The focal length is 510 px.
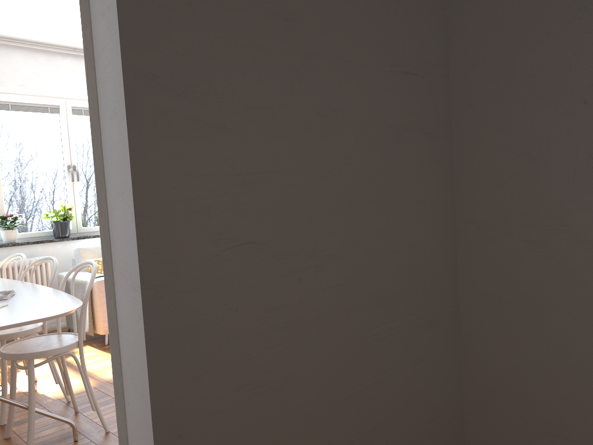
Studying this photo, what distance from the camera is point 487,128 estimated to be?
61.5 inches

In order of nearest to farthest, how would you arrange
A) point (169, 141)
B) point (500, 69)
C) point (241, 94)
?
point (169, 141), point (241, 94), point (500, 69)

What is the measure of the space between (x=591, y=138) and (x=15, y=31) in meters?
5.08

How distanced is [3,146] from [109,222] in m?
5.07

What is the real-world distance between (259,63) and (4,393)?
9.29 ft

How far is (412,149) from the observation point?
149 cm

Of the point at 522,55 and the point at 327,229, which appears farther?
the point at 522,55

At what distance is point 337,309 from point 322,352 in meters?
0.11

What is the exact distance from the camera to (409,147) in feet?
4.84

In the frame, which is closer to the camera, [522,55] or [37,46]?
[522,55]

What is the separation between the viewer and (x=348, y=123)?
128 cm

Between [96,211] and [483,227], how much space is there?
516cm

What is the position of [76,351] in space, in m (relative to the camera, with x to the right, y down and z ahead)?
(-1.91, 1.04, 4.45)

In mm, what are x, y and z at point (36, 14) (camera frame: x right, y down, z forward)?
(-2233, -1858, 4405)

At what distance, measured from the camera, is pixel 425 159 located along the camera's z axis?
1536 millimetres

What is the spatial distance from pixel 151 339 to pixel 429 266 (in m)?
0.93

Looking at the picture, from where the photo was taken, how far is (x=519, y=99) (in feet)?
4.88

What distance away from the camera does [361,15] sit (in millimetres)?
1320

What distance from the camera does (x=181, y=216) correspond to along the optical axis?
949 millimetres

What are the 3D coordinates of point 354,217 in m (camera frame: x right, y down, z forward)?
(0.15, -0.04, 1.30)

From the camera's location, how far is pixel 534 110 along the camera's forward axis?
4.79 ft

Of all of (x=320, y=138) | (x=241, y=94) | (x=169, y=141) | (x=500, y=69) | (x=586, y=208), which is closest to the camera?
(x=169, y=141)

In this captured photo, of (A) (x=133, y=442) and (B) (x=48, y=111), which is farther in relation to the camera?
(B) (x=48, y=111)
